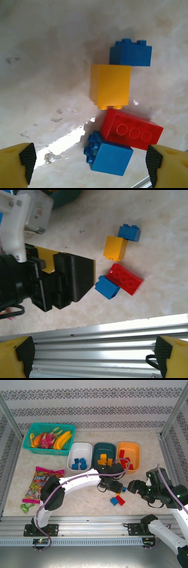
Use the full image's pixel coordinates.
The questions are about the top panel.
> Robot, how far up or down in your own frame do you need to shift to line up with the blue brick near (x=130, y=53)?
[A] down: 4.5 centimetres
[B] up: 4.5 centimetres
B
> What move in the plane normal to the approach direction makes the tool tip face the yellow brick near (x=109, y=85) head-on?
Right: 1.7 centimetres, up: 1.8 centimetres.
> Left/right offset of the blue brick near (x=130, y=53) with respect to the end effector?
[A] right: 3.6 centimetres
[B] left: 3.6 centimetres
A
